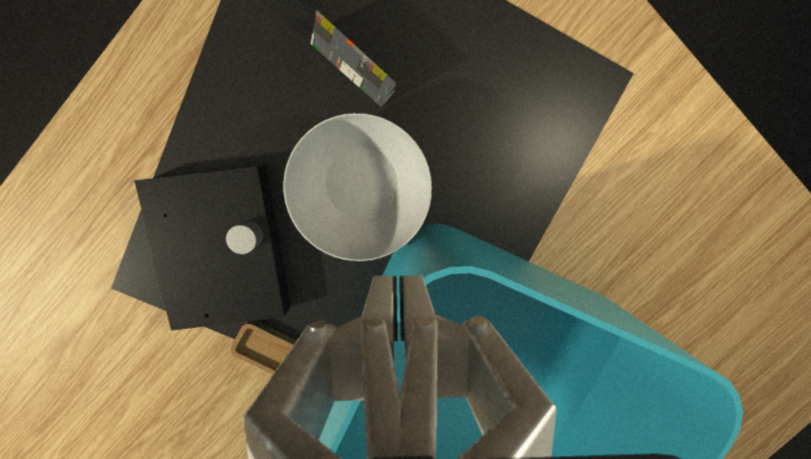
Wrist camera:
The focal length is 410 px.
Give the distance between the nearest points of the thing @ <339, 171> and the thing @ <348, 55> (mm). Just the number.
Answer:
35
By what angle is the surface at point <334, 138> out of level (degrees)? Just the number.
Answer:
57
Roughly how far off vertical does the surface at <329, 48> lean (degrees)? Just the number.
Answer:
25
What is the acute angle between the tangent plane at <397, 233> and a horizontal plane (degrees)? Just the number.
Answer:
67
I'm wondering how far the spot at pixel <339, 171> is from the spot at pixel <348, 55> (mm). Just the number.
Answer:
125
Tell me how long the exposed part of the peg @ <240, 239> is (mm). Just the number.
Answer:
26
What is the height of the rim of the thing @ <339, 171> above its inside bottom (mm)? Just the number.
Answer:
66
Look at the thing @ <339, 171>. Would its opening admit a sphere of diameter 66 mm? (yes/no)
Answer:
Yes
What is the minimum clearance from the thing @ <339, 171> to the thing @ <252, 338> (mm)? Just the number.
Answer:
146
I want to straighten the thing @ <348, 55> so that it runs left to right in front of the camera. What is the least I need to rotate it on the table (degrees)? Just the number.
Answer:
41
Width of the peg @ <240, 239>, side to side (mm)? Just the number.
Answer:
31
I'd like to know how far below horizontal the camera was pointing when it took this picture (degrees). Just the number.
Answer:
79
